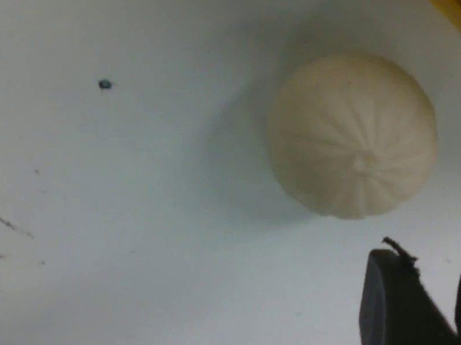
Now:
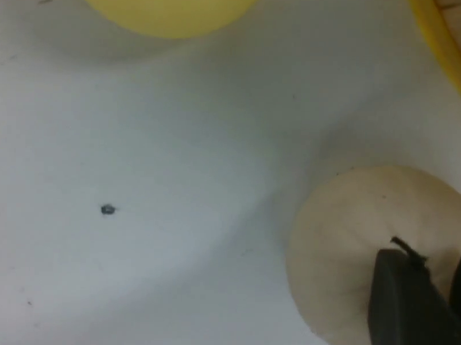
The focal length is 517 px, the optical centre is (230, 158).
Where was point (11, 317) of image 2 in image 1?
[15, 183]
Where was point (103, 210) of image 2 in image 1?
[100, 84]
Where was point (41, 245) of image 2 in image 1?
[42, 118]
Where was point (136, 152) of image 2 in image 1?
[130, 33]
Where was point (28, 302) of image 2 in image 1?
[31, 170]
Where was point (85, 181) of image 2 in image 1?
[84, 59]
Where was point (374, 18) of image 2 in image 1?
out of view
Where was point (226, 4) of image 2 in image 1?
out of view
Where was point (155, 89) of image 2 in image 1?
out of view
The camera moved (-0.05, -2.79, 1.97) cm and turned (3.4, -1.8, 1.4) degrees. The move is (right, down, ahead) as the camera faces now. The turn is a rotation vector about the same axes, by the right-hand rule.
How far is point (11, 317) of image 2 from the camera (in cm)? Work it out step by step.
Match in image 1: (15, 183)
Lens distortion: small
Corrected for the turn = (15, 183) rotated by (-3.4, 1.8, -1.4) degrees = (34, 218)
Parallax in y = 218 - 317 = -99 px
Pixels from centre = 218 - 158 = 60 px
Depth = (focal length * move down - pixels from centre * move ahead) / parallax = (517 * (-2.79) - 60 * 1.97) / (-99) = (-1442.43 - 118.2) / (-99) = -1560.63 / (-99) = 15.8 cm
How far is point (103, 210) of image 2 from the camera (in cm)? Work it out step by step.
Match in image 1: (100, 84)
Lens distortion: small
Corrected for the turn = (100, 84) rotated by (-3.4, 1.8, -1.4) degrees = (117, 118)
Parallax in y = 118 - 210 = -92 px
Pixels from centre = 118 - 158 = -40 px
Depth = (focal length * move down - pixels from centre * move ahead) / parallax = (517 * (-2.79) - (-40) * 1.97) / (-92) = (-1442.43 - (-78.8)) / (-92) = -1363.63 / (-92) = 14.8 cm
